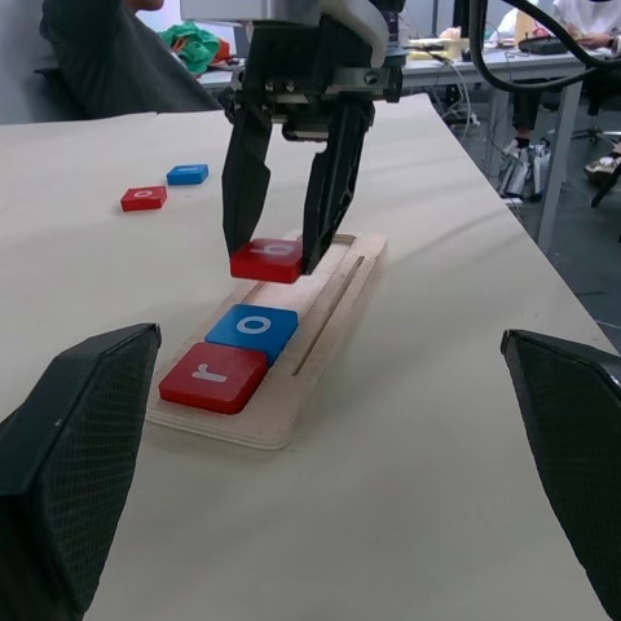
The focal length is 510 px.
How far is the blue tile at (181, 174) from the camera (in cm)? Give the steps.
True size: about 3.8 cm
Endpoints: (166, 174), (208, 174)
Apparent size = 208 - 166 = 42 px
Depth = focal length * true size / apparent size = 510 * 3.8 / 42 = 46.1 cm
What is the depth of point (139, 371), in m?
0.09
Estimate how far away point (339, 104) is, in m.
0.21
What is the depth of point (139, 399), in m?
0.09
